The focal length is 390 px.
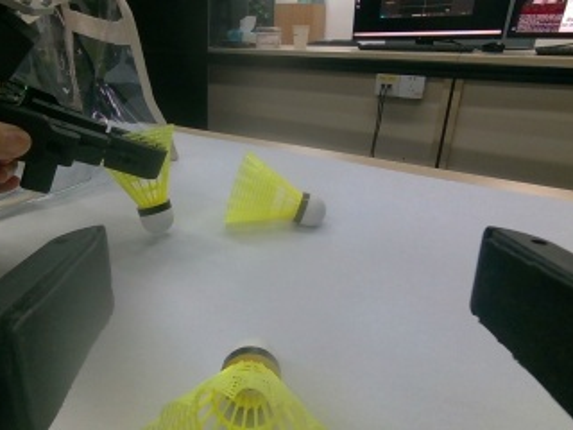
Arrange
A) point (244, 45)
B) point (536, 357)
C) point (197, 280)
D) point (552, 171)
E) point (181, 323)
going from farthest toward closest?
point (244, 45)
point (552, 171)
point (197, 280)
point (181, 323)
point (536, 357)

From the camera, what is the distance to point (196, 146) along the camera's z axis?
541mm

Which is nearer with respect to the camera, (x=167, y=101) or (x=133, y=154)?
(x=133, y=154)

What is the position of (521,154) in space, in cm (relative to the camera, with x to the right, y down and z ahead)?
(77.8, -19.9, 134.9)

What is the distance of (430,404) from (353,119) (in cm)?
144.3

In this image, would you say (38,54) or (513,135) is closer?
(38,54)

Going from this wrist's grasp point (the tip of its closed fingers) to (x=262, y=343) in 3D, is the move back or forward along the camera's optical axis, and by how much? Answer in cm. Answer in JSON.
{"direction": "forward", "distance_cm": 9.7}

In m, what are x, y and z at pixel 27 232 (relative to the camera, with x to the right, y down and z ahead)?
(-0.216, 0.014, 0.308)

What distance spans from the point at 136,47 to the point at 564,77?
38.67 inches

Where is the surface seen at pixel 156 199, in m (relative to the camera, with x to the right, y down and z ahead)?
(-0.101, -0.012, 0.295)

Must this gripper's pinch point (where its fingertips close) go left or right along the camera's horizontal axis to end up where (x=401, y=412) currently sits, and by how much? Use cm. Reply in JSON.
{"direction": "right", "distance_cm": 5.1}

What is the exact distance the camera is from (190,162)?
48.2 centimetres

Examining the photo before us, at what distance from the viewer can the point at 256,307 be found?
236 mm

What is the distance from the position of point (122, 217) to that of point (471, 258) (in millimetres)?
287

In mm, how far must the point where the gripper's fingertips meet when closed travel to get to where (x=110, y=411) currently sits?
125

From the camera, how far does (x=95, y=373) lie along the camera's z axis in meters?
0.184

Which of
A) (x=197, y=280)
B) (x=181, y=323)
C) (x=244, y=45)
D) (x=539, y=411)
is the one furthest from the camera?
(x=244, y=45)

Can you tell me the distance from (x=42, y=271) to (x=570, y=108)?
5.009ft

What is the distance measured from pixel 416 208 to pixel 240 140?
1.138 feet

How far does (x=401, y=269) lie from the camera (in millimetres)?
280

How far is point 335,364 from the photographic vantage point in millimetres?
199

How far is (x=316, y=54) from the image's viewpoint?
1283 mm

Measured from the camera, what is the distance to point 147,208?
0.294 meters

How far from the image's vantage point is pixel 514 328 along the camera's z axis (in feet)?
0.272

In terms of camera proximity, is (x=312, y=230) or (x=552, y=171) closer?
(x=312, y=230)

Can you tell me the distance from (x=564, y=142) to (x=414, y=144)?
446 millimetres

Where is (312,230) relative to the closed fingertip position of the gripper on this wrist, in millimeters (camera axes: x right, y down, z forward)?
(21, 6, 216)
